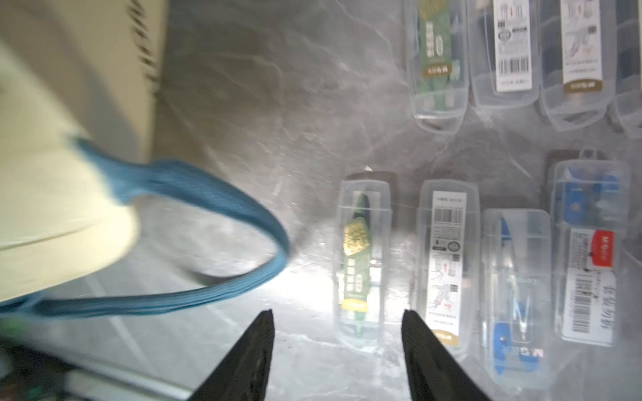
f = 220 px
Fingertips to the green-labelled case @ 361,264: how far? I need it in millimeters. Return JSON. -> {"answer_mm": 109}
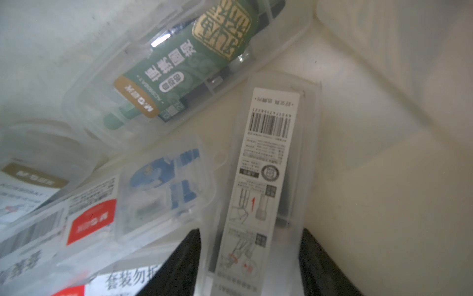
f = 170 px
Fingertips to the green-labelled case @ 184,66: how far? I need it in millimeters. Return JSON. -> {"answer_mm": 101}
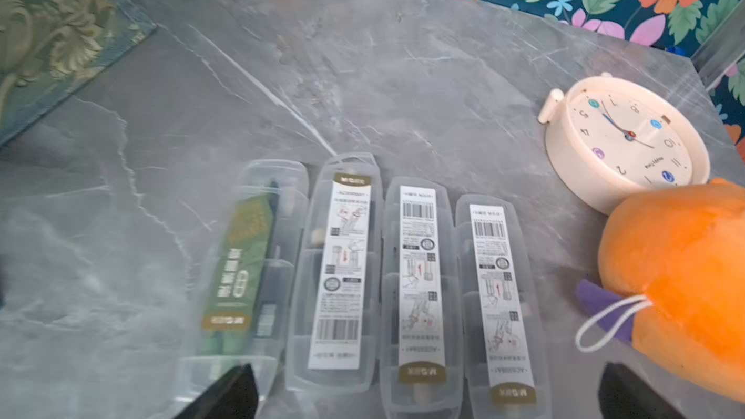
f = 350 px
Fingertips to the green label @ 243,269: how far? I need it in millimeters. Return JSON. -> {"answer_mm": 134}
